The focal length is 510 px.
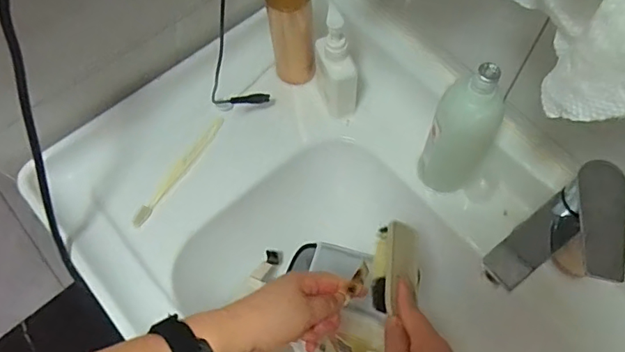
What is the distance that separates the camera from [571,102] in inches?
12.26

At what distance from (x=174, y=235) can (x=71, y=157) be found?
0.498 feet

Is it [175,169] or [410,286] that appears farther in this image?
[175,169]

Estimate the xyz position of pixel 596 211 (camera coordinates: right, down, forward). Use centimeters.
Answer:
(23.7, 3.0, 41.4)

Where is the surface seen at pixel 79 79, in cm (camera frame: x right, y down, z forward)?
(-26.3, -10.9, 58.6)

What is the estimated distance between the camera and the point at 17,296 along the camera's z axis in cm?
135.8

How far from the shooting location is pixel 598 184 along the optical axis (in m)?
0.422

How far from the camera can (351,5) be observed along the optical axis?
0.659 m

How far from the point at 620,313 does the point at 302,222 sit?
386 mm

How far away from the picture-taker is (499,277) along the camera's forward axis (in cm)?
43.8

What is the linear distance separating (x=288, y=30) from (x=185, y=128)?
0.586ft

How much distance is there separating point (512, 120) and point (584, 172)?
0.495 ft

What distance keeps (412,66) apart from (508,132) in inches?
5.78

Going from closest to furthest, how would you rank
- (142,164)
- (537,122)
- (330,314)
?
1. (330,314)
2. (537,122)
3. (142,164)

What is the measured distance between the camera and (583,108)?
307mm

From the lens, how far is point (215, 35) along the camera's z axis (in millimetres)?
662

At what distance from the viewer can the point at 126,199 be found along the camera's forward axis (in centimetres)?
61.5

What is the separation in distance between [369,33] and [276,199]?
0.801 feet

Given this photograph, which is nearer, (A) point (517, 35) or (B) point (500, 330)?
(A) point (517, 35)

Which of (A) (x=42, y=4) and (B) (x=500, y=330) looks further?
(B) (x=500, y=330)

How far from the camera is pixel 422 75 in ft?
2.076

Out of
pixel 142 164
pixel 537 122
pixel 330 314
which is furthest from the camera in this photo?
pixel 142 164

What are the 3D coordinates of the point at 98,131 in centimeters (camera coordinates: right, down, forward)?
(-26.0, -5.4, 63.0)
